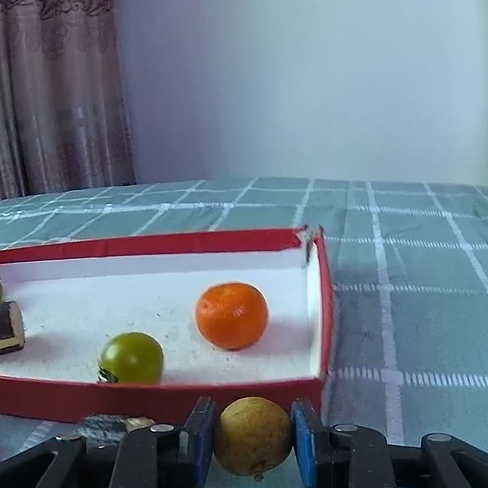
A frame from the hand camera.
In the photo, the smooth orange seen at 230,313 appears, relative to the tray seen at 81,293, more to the right.
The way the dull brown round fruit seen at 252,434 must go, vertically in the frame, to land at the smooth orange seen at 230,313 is up.
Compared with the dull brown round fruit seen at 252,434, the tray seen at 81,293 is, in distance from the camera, farther.
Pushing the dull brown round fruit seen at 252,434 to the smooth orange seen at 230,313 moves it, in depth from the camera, farther
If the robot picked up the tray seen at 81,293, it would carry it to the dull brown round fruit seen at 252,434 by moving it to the right in the frame.
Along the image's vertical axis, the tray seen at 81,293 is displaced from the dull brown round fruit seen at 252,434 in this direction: up.
